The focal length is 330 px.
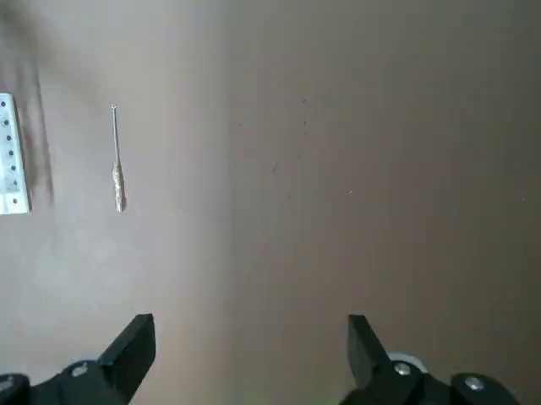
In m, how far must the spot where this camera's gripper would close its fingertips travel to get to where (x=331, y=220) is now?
0.466

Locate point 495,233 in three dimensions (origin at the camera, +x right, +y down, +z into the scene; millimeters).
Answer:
(413, 54, 599)

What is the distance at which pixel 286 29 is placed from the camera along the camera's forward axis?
561 mm

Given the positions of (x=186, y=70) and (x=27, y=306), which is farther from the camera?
(x=27, y=306)

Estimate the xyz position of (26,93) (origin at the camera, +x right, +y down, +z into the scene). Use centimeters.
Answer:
(-44.5, -20.2, 59.0)

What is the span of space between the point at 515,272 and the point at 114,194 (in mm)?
765

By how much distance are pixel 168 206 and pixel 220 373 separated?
352 mm

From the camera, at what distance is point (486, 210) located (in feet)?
1.947

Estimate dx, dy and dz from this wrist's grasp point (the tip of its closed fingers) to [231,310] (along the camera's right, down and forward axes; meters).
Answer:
(-0.070, 0.153, 0.481)

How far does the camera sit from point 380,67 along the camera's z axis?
565 millimetres

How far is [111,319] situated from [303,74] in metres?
0.596

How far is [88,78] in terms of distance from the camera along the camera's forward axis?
1.914ft

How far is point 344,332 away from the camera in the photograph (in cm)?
63.5

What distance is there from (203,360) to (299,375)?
0.640 feet

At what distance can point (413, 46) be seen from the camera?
558 mm

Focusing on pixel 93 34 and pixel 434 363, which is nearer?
pixel 93 34

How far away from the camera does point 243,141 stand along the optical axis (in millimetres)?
590

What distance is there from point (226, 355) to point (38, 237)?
0.433m

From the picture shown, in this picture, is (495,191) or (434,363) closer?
(495,191)

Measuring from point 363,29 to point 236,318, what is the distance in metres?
0.576

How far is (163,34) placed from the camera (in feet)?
1.865

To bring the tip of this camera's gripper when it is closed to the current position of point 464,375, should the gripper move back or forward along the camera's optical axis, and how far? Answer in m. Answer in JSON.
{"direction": "back", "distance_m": 0.061}

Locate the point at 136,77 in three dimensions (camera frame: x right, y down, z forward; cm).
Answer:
(-24.1, -22.7, 58.0)

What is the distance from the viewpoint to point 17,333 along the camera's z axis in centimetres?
65.8

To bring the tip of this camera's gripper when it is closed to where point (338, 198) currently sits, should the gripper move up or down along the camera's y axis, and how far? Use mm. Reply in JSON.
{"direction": "up", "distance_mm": 64}
